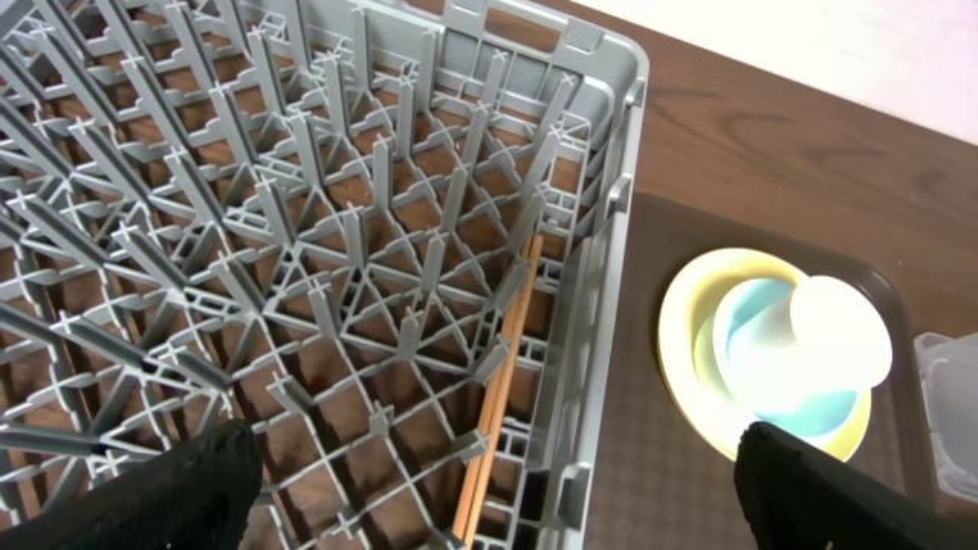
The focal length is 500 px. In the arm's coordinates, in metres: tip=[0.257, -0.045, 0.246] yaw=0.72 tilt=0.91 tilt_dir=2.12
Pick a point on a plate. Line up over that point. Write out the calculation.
Plate: pixel (677, 330)
Spot straight below the gripper: (405, 486)
Offset right in the image: about 0.202 m
Offset up in the image: about 0.115 m
Image right, in the arm's axes = (cos(yaw), sin(yaw)) = (cos(0.72), sin(0.72)) = (0.752, 0.659)
Image up, in the arm's axes = (-sin(yaw), cos(yaw)) = (-0.659, 0.752)
Move = offset right * image right + offset up * image up = 0.202 * (0.752, 0.659) + 0.115 * (-0.659, 0.752) = (0.076, 0.220) m
Target = tip + move = (0.257, -0.045) + (0.076, 0.220) = (0.333, 0.175) m
Distance to move = sqrt(0.076^2 + 0.220^2) = 0.233 m
Lined up already (within 0.02 m)? 0.233 >= 0.02, so no
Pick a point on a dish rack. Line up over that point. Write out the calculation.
Dish rack: pixel (613, 199)
Spot straight below the gripper: (405, 486)
Offset right in the image: about 0.121 m
Offset up in the image: about 0.180 m
Image right, in the arm's axes = (cos(yaw), sin(yaw)) = (cos(0.72), sin(0.72)) = (0.752, 0.659)
Image up, in the arm's axes = (-sin(yaw), cos(yaw)) = (-0.659, 0.752)
Move = offset right * image right + offset up * image up = 0.121 * (0.752, 0.659) + 0.180 * (-0.659, 0.752) = (-0.028, 0.215) m
Target = tip + move = (0.257, -0.045) + (-0.028, 0.215) = (0.229, 0.170) m
Distance to move = sqrt((-0.028)^2 + 0.215^2) = 0.217 m
Lined up already (within 0.02 m)? 0.217 >= 0.02, so no
